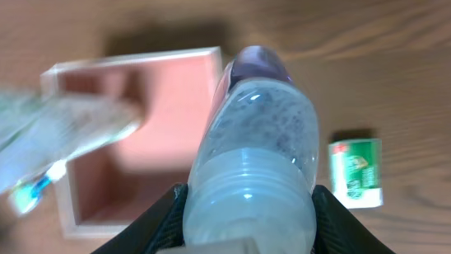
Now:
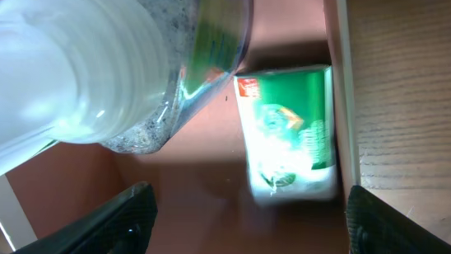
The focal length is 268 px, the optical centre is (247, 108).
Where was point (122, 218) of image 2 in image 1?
on the gripper
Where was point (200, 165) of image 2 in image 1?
[165, 172]
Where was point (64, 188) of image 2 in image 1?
[89, 176]
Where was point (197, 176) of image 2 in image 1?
[163, 179]
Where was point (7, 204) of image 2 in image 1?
[69, 174]
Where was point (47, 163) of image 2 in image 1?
[85, 160]
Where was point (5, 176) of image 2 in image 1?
[70, 160]
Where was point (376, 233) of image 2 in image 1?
on the gripper
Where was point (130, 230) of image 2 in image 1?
on the gripper
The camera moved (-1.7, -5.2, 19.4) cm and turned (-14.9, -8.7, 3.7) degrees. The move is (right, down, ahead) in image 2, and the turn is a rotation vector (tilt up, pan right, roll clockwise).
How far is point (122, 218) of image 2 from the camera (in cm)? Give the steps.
In image 1: it moves with the camera, so can't triangulate
Estimated depth ≈ 7.3 cm
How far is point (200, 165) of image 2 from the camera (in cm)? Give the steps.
In image 1: (165, 172)
Lens distortion: small
With the camera's turn undone = (165, 172) rotated by (14.9, 8.7, -3.7) degrees = (211, 104)
Shift in y = 104 - 165 = -61 px
Pixels from centre = 104 - 108 = -4 px
Depth = (focal length * move down - pixels from centre * move ahead) / shift = (268 * (-5.2) - (-4) * 19.4) / (-61) = (-1393.6 - (-77.6)) / (-61) = -1316 / (-61) = 21.6 cm
